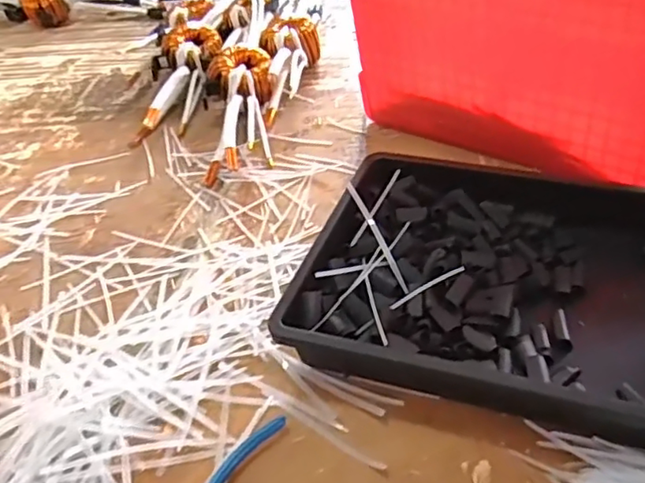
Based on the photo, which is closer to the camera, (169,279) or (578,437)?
(578,437)

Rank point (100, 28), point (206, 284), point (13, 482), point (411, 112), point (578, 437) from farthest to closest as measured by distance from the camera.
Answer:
point (100, 28), point (411, 112), point (206, 284), point (13, 482), point (578, 437)

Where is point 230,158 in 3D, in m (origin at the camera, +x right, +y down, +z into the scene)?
(-0.107, -0.103, 0.720)

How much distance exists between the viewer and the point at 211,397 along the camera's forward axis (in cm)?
50.2

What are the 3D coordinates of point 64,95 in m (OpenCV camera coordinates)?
(-0.387, -0.228, 0.947)

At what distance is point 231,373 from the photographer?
52.0 centimetres

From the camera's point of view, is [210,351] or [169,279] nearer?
[210,351]

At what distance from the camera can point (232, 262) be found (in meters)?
0.616

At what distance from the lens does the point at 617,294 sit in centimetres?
49.3

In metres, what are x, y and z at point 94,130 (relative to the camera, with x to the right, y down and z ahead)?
(-0.311, -0.159, 0.857)

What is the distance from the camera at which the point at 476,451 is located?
43.3 cm

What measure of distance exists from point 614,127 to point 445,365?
30.9 centimetres

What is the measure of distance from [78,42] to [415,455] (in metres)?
0.995

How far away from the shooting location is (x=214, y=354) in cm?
53.5

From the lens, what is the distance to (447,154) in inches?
27.45

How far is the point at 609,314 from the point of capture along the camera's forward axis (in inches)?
18.87

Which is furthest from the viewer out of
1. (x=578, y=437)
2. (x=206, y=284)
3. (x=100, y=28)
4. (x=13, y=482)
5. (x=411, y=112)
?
(x=100, y=28)

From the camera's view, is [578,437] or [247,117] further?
[247,117]

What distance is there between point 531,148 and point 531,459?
13.81 inches

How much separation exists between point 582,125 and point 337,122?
0.333m

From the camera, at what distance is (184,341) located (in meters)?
0.548

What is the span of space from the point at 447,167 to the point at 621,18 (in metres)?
0.222

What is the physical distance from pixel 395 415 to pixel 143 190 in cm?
43.3
